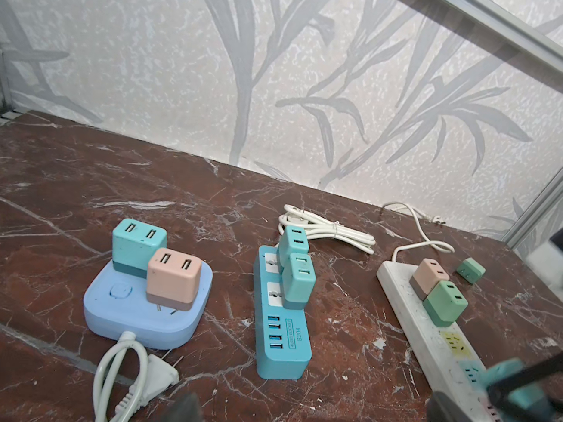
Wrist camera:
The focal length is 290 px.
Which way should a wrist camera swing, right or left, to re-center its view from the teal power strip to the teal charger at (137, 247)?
left
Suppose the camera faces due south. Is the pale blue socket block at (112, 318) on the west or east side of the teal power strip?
east
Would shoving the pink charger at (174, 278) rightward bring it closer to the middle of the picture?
yes
